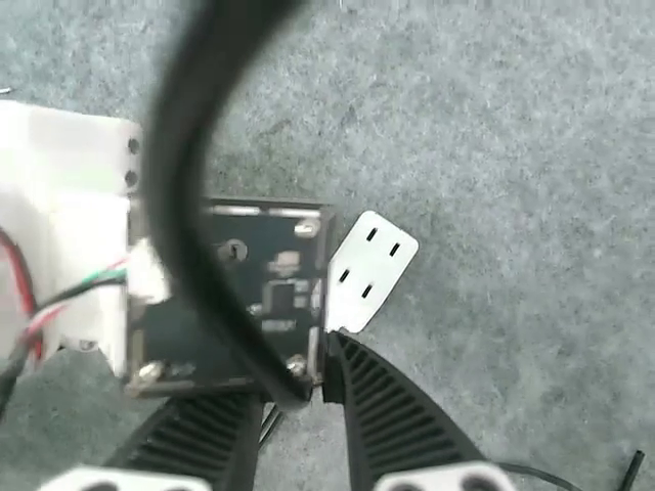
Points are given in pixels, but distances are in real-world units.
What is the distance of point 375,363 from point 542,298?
0.505 feet

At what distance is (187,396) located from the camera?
0.09 meters

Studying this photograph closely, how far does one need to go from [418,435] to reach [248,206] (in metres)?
0.05

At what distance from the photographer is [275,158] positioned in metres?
0.23

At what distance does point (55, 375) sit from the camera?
222 millimetres

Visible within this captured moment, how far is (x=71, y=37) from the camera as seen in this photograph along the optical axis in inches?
8.98

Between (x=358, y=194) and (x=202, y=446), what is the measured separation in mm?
159

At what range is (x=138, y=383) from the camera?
0.09 metres

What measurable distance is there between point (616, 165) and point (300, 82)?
0.16 meters

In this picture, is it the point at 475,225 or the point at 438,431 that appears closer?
the point at 438,431

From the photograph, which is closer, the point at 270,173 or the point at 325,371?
the point at 325,371

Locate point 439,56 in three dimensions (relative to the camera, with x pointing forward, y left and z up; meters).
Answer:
(0.227, -0.057, 0.089)

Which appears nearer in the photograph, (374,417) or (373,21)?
(374,417)

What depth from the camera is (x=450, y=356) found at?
8.83 inches

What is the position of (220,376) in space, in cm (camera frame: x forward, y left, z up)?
(9.6, 2.1, -2.8)

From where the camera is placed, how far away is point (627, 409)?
0.737ft

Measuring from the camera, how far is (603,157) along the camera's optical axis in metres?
0.23

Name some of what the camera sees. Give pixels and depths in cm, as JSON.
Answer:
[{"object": "white outlet socket", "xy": [370, 269], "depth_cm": 22.5}]
